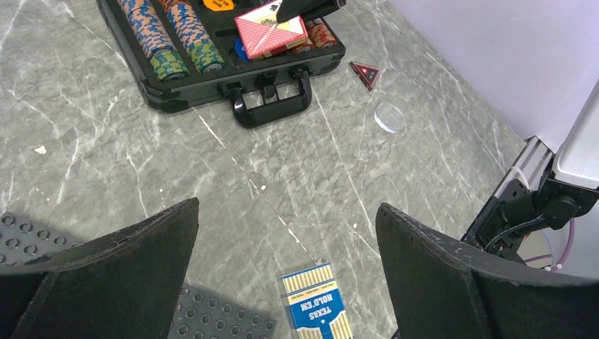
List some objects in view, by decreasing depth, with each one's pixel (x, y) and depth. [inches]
1. red triangular object: [368, 74], 23.5 in
2. poker chip: [308, 45], 18.8 in
3. poker chip: [239, 49], 18.0 in
4. black plastic case: [238, 77], 16.5 in
5. poker chip: [194, 37], 15.8 in
6. poker chip: [167, 64], 14.6 in
7. blue and white box: [313, 302], 13.8 in
8. gray studded plastic plate: [199, 313], 12.1 in

